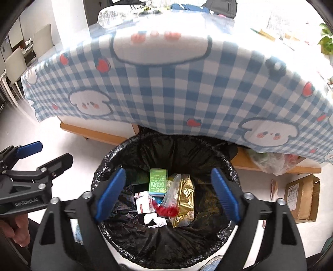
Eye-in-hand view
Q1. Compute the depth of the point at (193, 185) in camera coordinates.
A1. The depth is 38.1 centimetres.

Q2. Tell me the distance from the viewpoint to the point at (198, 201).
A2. About 34.8 centimetres from the camera.

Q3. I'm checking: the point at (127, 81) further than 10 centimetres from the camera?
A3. yes

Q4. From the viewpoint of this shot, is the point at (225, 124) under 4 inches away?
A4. no

